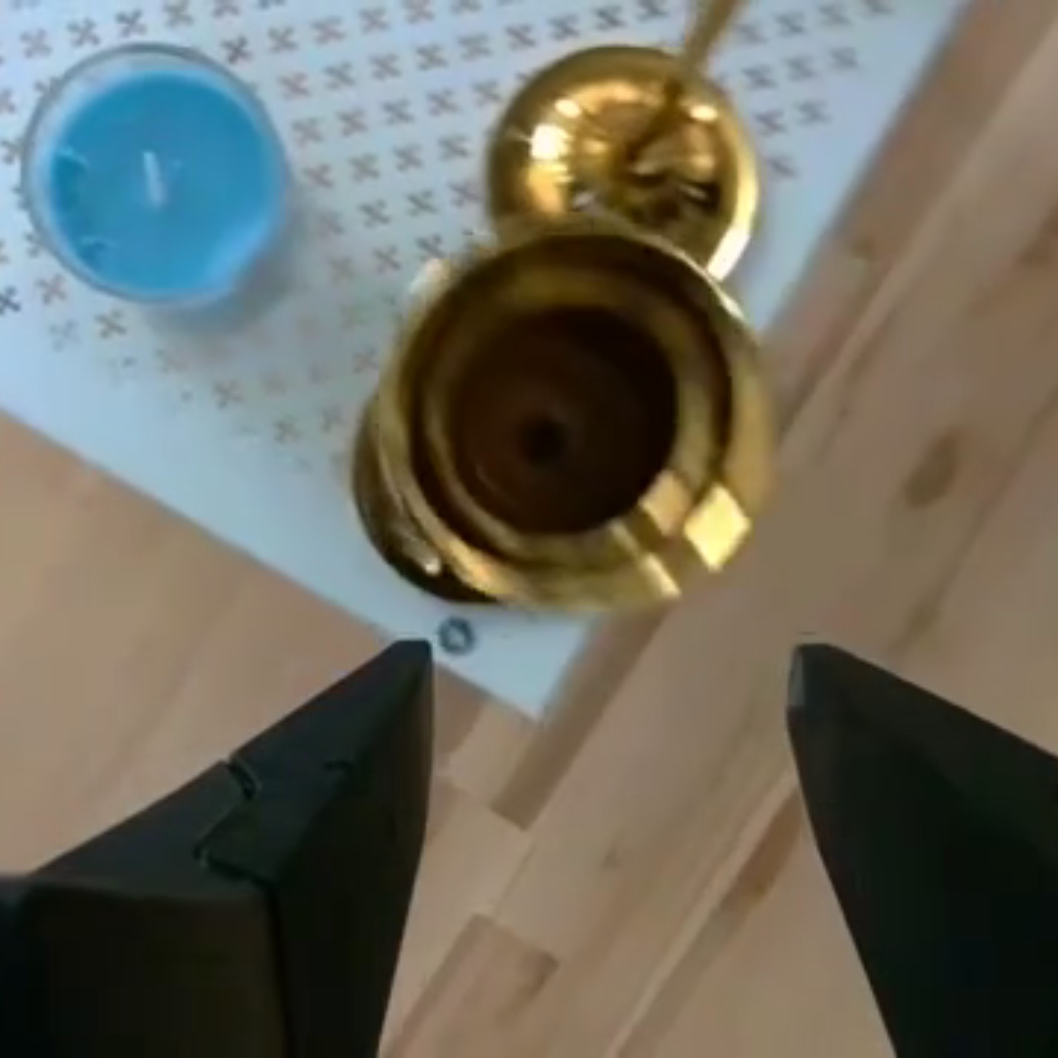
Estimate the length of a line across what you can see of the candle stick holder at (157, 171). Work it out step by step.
True span: about 5.2 cm
Edges: (24, 180), (289, 180)
Apparent span = 289 - 24 = 265 px
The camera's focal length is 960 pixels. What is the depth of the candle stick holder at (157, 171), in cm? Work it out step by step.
Depth = focal length * true span / apparent span = 960 * 5.2 / 265 = 18.8 cm
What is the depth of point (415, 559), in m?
0.230
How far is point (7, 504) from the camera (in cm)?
37.7
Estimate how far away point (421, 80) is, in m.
0.233
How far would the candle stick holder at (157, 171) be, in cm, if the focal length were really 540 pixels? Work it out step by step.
Depth = focal length * true span / apparent span = 540 * 5.2 / 265 = 10.6 cm
